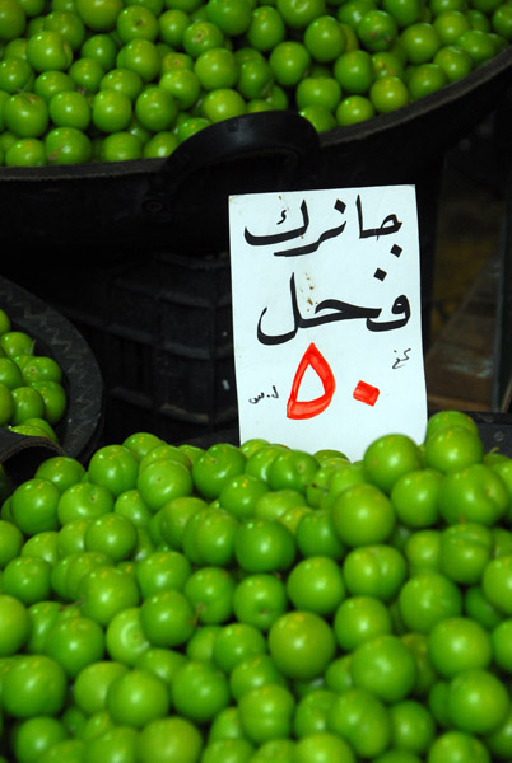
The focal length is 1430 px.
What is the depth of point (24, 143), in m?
1.082
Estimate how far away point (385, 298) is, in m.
0.825
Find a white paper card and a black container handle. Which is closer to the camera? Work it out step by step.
White paper card: at (329, 316), depth ≈ 82.6 cm
Black container handle: at (243, 144), depth ≈ 96.9 cm
Depths: 82.6 < 96.9
Answer: white paper card
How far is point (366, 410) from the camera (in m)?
0.832
